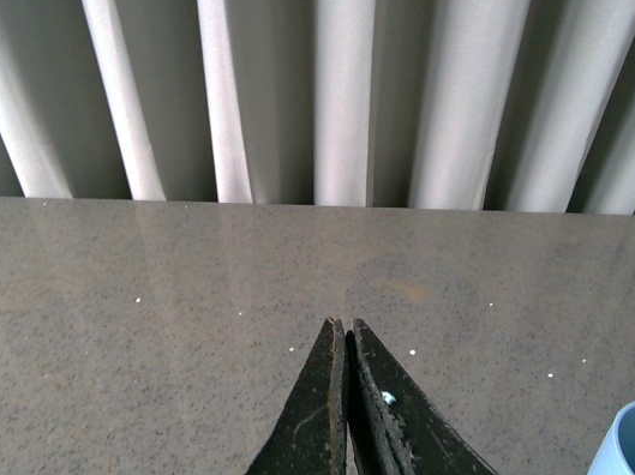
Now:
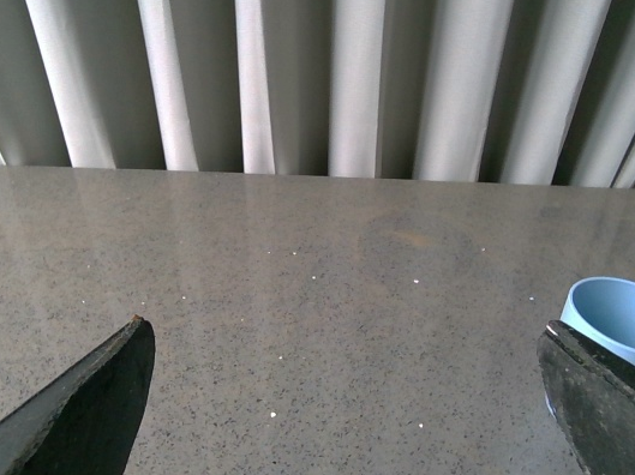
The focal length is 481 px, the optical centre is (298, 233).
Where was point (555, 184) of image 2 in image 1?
[570, 211]
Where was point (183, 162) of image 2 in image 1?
[148, 191]
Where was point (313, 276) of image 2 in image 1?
[291, 347]
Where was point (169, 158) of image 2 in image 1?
[133, 187]
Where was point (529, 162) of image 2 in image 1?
[542, 188]
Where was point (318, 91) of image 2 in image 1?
[299, 111]
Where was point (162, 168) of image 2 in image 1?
[126, 197]
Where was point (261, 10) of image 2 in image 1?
[226, 22]
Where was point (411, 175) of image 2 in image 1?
[406, 203]
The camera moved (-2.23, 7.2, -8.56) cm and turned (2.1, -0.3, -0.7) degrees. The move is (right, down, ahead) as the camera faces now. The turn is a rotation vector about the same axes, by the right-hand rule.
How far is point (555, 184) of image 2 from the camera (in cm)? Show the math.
Match in image 1: (570, 211)
Lens distortion: small
Corrected for the turn = (570, 211) rotated by (-2.1, 0.3, 0.7) degrees = (573, 232)
Shift in y = 232 - 184 = 48 px
Pixels from centre = 232 - 233 = -1 px
Depth = (focal length * move down - pixels from centre * move ahead) / shift = (481 * 7.2 - (-1) * (-8.56)) / 48 = (3463.2 - 8.56) / 48 = 3454.64 / 48 = 72.0 cm
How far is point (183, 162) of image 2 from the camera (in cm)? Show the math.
Match in image 1: (148, 191)
Lens distortion: small
Corrected for the turn = (148, 191) rotated by (-2.1, 0.3, 0.7) degrees = (152, 207)
Shift in y = 207 - 162 = 45 px
Pixels from centre = 207 - 233 = -26 px
Depth = (focal length * move down - pixels from centre * move ahead) / shift = (481 * 7.2 - (-26) * (-8.56)) / 45 = (3463.2 - 222.56) / 45 = 3240.64 / 45 = 72.0 cm
